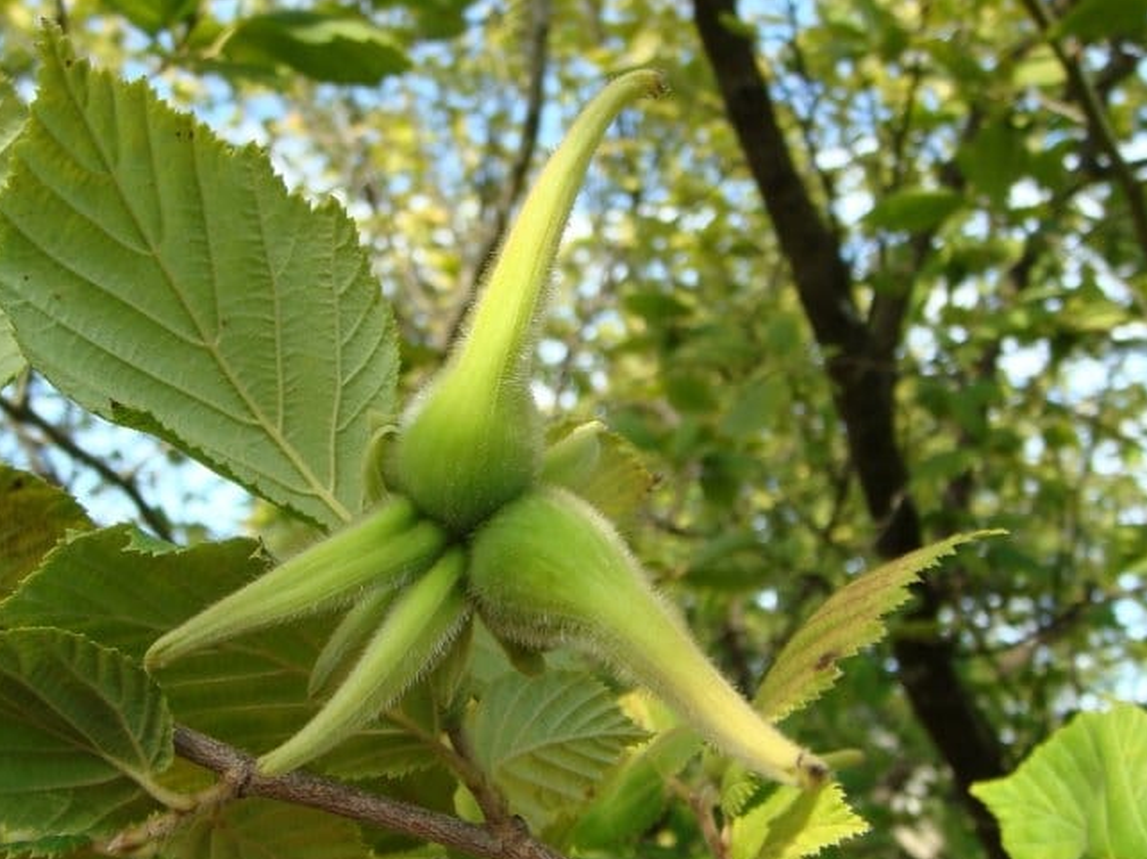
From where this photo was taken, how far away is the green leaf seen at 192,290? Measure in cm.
21.2 centimetres
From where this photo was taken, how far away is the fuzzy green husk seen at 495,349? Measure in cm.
19.5 centimetres
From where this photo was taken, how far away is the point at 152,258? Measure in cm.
21.1 centimetres
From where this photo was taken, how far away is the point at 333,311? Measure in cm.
22.0 centimetres
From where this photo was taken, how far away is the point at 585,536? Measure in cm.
19.1 centimetres
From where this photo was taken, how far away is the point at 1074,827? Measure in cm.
29.5 centimetres
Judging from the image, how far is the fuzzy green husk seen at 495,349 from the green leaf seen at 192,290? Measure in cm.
3.8 centimetres
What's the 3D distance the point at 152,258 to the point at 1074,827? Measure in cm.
16.7 centimetres
